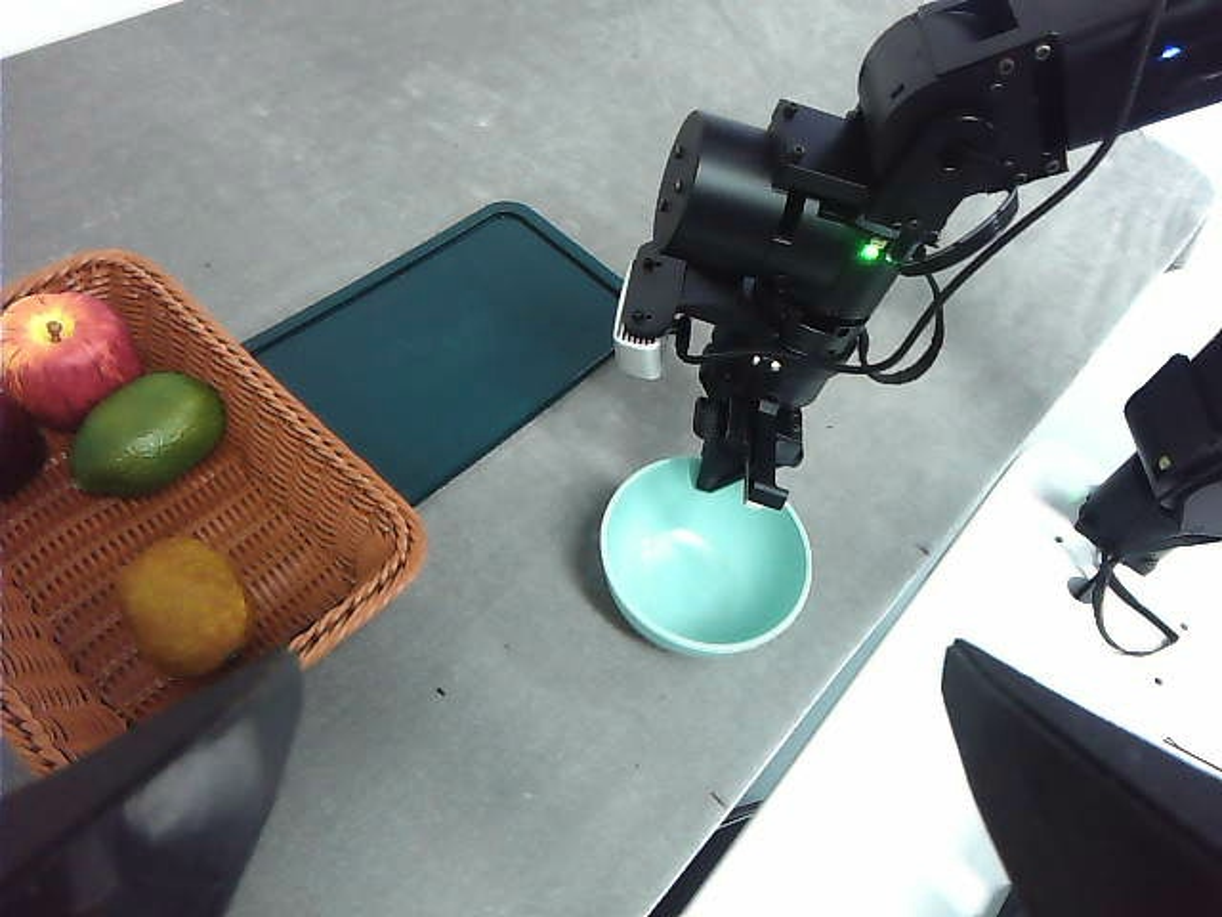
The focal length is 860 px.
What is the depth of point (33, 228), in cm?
59.8
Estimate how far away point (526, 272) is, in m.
0.646
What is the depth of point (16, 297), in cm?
48.1
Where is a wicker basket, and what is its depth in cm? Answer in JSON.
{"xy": [325, 543], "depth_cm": 49.0}
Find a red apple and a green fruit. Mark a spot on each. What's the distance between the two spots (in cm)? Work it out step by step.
Red apple: pixel (65, 344), depth ~ 45.9 cm
Green fruit: pixel (159, 425), depth ~ 46.3 cm
Gap across the image ~ 6.3 cm
Depth gap = 46.3 - 45.9 = 0.4 cm
Total distance = sqrt(gap across the image**2 + depth gap**2) = sqrt(6.3**2 + 0.4**2) = 6.3 cm
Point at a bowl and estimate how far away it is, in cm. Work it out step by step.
Pixel: (707, 572)
Edge pixels: (605, 515), (797, 613)
Apparent span = sqrt((797 - 605)**2 + (613 - 515)**2) = 216 px
True span ~ 12.2 cm
Distance from the camera = focal length * true span / apparent span = 860 * 12.2 / 216 = 48.6 cm
